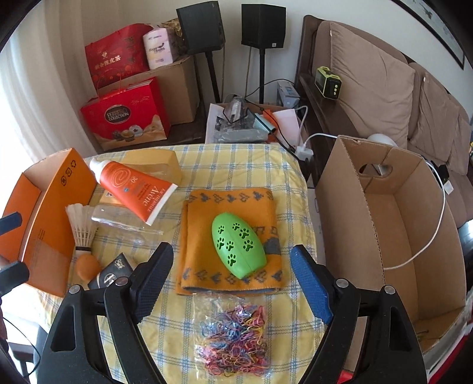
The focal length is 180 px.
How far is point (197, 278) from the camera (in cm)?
16.2
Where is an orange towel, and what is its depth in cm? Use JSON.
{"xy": [201, 213], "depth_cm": 21.6}
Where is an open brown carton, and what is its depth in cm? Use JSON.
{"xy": [384, 236], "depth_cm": 27.6}
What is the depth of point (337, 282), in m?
0.07
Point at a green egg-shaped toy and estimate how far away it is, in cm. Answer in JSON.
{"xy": [238, 250], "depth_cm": 16.9}
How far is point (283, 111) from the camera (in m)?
0.65
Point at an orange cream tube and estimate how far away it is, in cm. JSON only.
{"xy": [133, 189], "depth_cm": 16.9}
